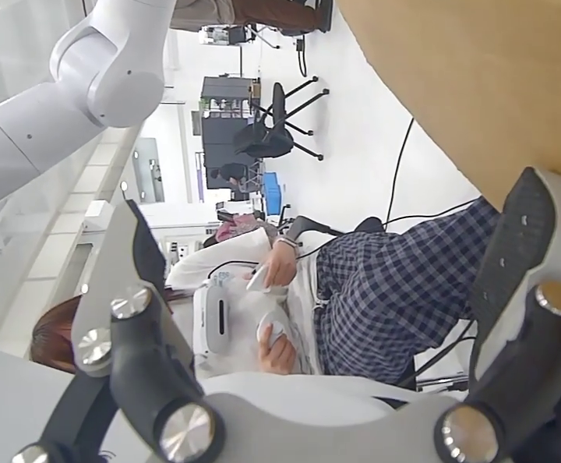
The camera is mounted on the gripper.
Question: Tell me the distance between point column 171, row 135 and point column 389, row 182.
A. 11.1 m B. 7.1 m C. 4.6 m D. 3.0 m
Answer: C.

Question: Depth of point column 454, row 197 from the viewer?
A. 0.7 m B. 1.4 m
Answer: B.

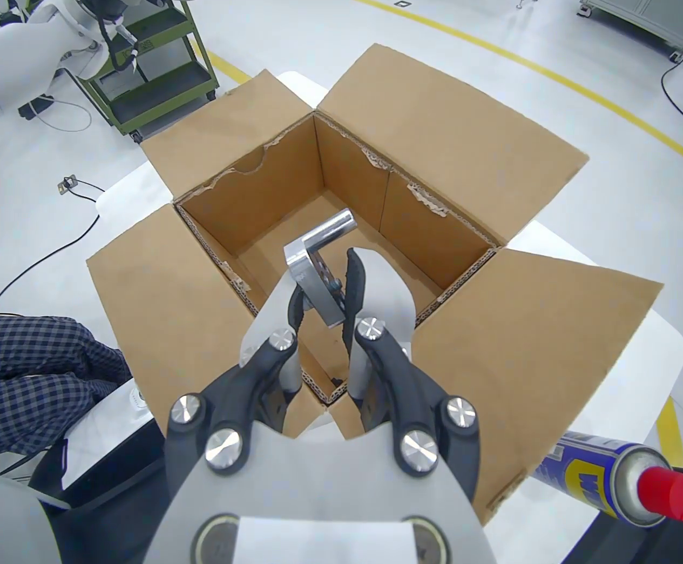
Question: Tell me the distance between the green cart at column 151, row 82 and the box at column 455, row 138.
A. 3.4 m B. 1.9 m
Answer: B.

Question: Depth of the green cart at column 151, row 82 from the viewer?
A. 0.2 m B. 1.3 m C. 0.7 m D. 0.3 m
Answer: B.

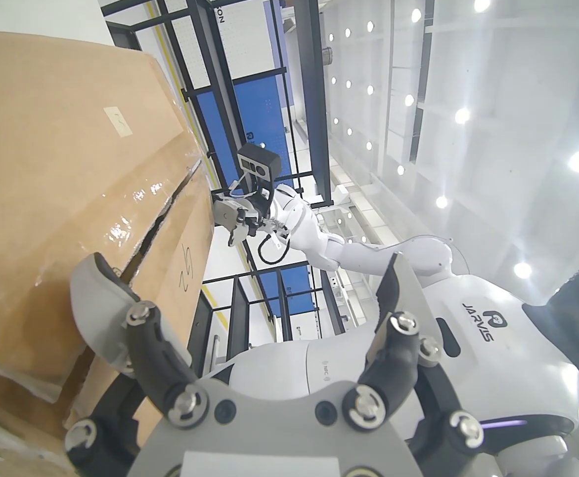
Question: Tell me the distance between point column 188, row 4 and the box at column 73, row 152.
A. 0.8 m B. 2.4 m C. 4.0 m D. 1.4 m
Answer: A.

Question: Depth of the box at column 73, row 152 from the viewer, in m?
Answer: 0.1 m

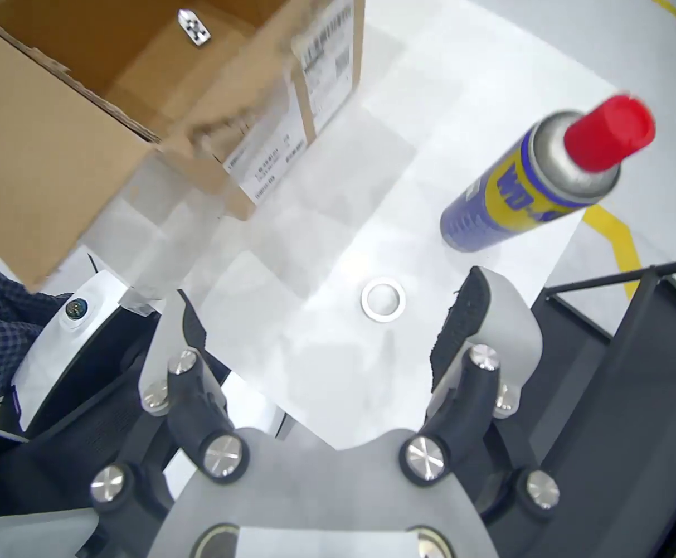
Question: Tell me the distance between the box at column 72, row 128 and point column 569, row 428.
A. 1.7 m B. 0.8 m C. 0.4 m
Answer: B.

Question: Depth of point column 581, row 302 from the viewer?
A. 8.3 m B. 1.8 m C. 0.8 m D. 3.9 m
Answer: C.

